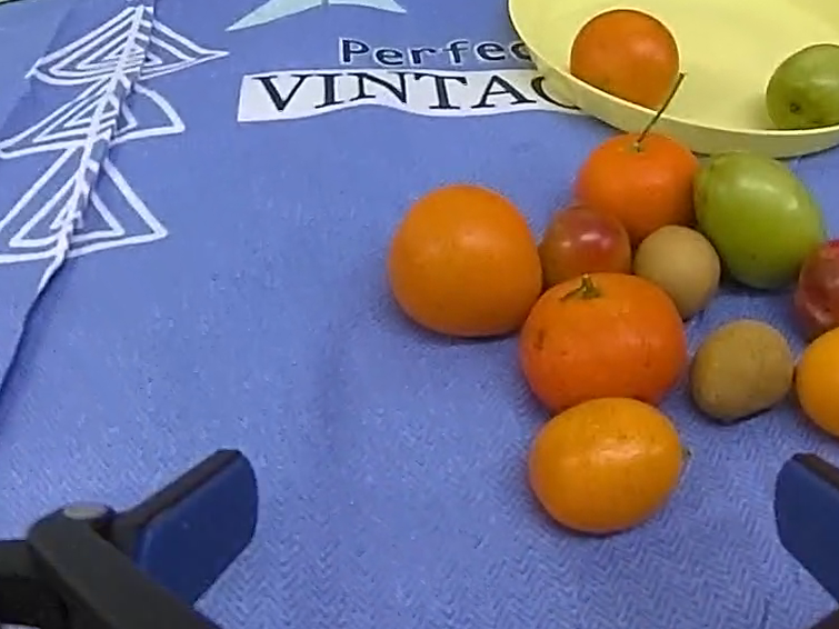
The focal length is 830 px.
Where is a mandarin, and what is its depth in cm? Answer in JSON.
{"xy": [467, 276], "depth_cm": 22.0}
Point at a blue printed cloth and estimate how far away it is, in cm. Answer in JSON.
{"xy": [35, 256], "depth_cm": 24.7}
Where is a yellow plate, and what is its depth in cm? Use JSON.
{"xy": [738, 10], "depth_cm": 40.2}
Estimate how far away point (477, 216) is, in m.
0.226
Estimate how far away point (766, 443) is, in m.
0.203
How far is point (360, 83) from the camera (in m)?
0.327
